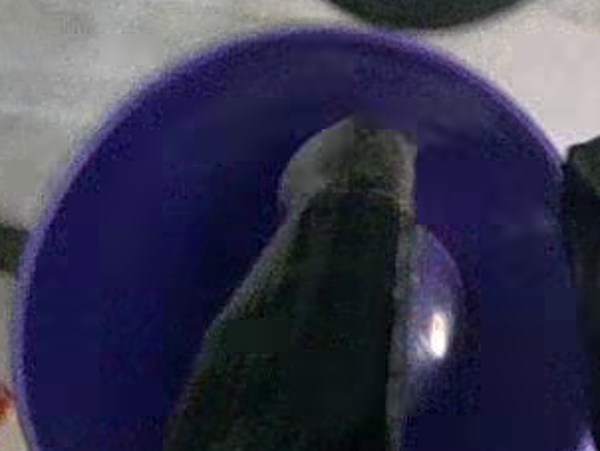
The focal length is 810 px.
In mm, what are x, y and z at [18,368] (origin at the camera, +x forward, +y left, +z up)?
(356, 112, -56)

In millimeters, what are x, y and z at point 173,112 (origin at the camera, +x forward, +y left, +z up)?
(397, 60, 55)

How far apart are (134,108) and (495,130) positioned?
0.17 m

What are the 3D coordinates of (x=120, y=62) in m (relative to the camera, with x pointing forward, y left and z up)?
(0.712, 0.153, 0.141)

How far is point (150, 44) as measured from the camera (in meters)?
0.71

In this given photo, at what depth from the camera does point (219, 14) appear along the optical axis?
27.65 inches

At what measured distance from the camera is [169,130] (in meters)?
0.41

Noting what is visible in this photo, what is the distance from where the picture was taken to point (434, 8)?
0.65 metres

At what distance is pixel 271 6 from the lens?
2.279 feet

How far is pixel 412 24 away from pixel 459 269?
0.21 meters

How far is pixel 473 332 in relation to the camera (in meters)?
0.57

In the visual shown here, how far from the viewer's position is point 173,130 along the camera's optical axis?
1.337 ft

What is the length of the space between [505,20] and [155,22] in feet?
0.99

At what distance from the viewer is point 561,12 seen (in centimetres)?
64.1

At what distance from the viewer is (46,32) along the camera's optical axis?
2.381 feet

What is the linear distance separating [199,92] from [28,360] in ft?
0.45
